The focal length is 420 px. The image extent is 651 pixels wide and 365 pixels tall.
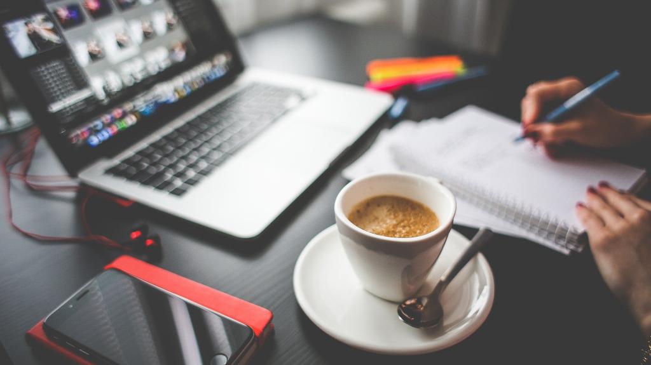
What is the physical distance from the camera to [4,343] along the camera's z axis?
44 centimetres

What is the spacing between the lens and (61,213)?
0.61 meters

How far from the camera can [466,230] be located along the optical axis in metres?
0.54

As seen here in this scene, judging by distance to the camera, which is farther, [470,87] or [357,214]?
[470,87]

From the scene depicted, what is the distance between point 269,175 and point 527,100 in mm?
465

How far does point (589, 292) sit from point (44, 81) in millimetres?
760

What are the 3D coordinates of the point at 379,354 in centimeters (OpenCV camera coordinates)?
(5, 17, 40)

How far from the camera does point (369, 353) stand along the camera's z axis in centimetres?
40

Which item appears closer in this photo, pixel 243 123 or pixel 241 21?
pixel 243 123

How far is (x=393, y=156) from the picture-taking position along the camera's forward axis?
65 cm

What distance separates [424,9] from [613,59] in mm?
697

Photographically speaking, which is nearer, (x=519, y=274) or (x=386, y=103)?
(x=519, y=274)

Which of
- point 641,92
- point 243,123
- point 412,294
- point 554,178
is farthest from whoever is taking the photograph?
point 641,92

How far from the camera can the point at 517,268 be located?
490 millimetres

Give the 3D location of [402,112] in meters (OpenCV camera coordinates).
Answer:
(0.15, -0.13, 0.79)

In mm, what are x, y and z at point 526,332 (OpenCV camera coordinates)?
(201, 151, 418)

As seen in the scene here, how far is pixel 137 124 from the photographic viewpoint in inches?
27.9

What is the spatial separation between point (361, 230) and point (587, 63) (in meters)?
1.10

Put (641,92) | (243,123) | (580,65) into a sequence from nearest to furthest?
1. (243,123)
2. (641,92)
3. (580,65)

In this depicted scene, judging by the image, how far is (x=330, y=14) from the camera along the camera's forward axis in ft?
5.02

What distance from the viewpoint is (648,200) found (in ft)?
1.91

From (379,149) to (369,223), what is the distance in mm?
280

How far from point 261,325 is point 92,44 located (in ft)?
1.79
